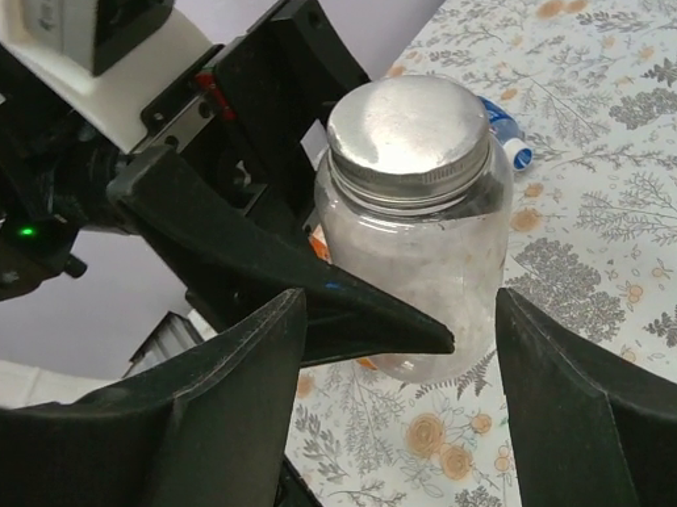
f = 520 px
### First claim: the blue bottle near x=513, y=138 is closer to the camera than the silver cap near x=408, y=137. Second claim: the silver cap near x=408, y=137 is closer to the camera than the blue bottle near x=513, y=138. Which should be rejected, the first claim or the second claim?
the first claim

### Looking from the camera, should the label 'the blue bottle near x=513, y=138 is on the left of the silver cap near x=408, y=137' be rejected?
yes

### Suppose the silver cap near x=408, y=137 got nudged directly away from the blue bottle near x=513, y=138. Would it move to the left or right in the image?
left

